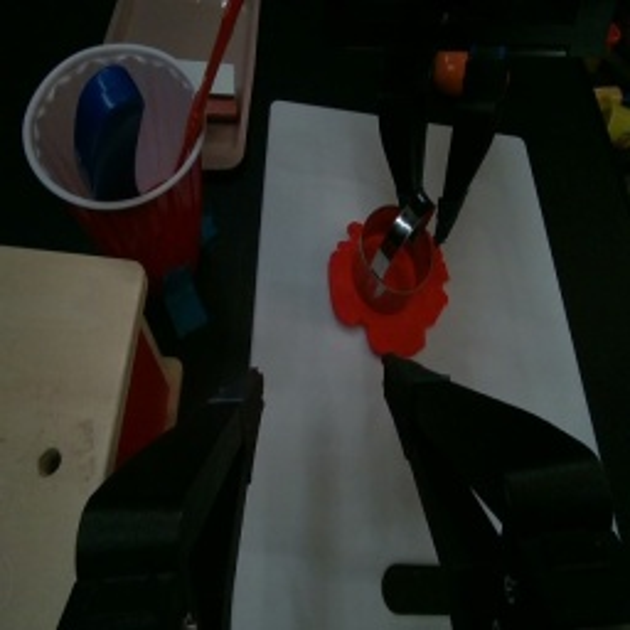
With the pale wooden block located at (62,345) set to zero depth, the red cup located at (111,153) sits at 1.1 inches.
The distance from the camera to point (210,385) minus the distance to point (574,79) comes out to -6.6 inches.
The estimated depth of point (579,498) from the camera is 2.8 inches.
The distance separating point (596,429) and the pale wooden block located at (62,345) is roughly 14.4 inches.
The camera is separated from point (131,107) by 7.2 inches.
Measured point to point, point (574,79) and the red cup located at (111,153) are 19.7 inches apart.
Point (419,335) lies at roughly 11.9 inches from the camera.
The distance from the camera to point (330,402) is 11.2 inches.
